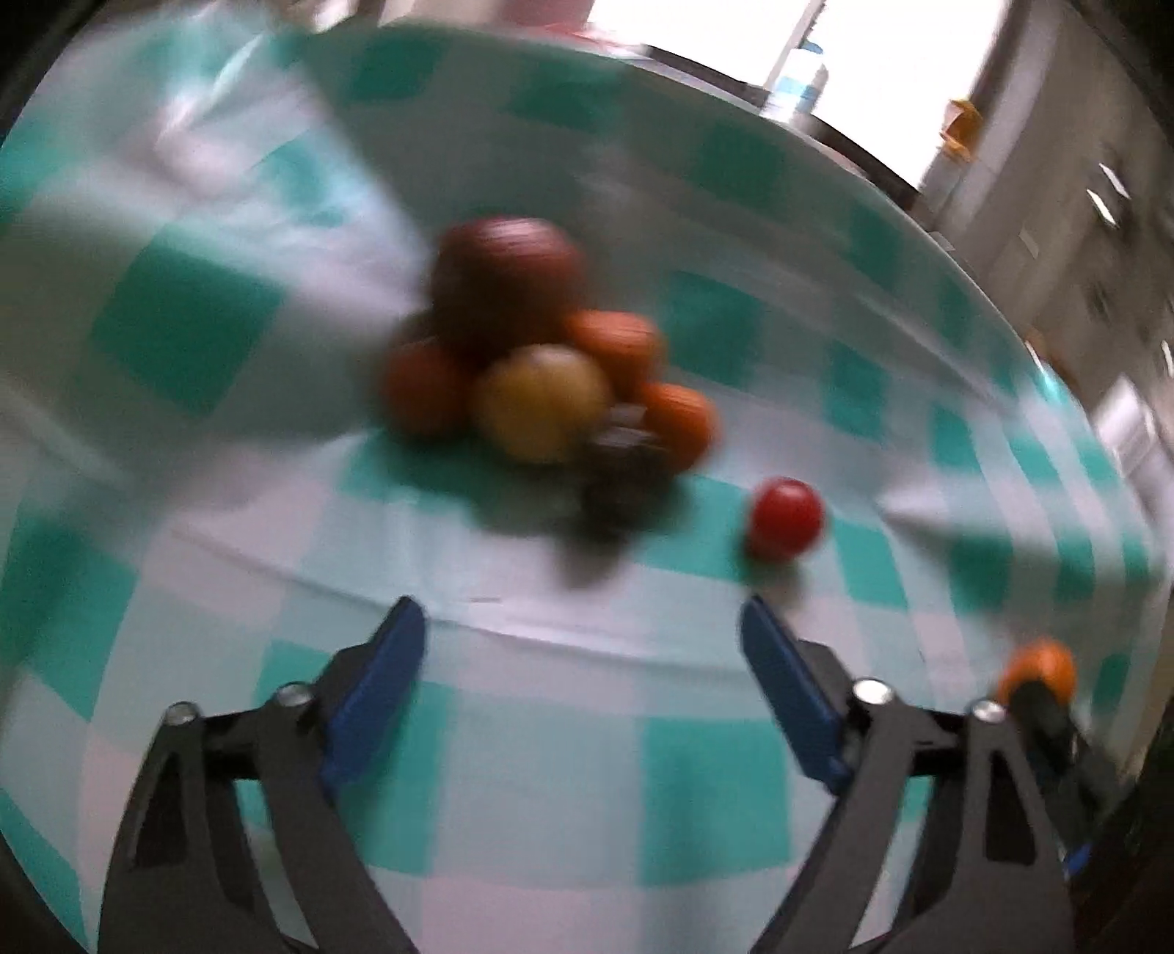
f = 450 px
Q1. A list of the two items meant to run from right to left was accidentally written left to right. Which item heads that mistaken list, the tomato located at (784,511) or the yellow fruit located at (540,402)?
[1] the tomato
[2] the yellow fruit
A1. [2] the yellow fruit

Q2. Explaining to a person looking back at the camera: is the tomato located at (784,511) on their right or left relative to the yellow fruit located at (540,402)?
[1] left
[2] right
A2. [1] left

